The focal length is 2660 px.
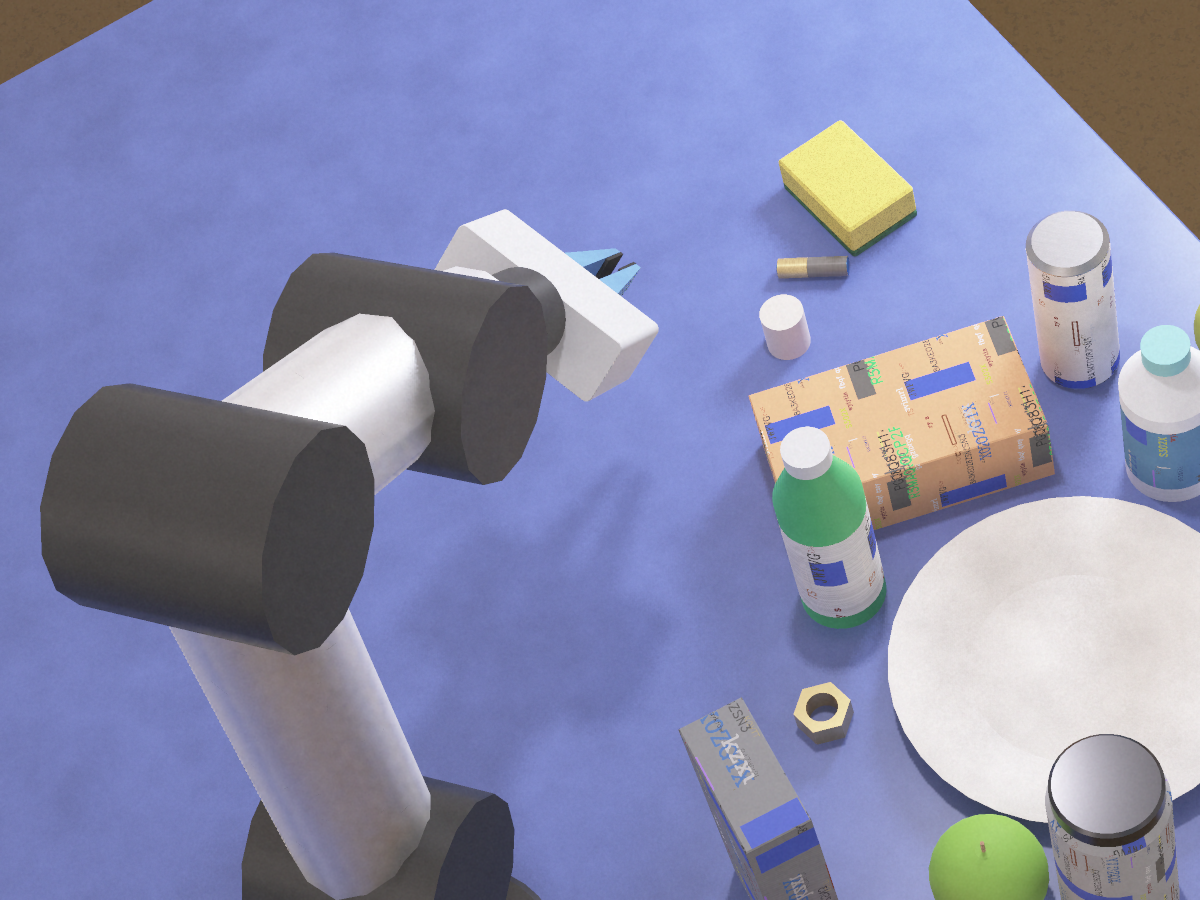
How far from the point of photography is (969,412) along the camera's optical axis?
5.648ft

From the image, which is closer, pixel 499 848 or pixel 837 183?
pixel 499 848

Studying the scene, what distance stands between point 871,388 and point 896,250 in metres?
0.170

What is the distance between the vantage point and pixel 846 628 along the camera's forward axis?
5.646ft

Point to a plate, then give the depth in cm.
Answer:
[1051,646], 167.8 cm

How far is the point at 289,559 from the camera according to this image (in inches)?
46.94

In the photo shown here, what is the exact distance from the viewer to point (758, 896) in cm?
152.5

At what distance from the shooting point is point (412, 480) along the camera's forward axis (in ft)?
6.103

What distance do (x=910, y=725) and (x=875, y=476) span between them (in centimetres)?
16.6

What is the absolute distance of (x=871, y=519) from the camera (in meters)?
1.746

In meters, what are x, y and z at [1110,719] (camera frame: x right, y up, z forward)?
(0.315, -0.166, 1.641)

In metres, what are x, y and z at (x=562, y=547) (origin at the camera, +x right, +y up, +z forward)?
(-0.025, -0.066, 1.802)

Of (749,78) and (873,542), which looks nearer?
(873,542)

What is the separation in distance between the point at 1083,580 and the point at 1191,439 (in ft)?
0.375

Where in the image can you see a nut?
(820, 699)

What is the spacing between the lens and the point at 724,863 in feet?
5.403

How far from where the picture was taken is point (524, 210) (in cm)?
197.6

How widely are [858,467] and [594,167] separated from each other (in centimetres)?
38.8

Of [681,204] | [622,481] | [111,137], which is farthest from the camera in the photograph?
[111,137]
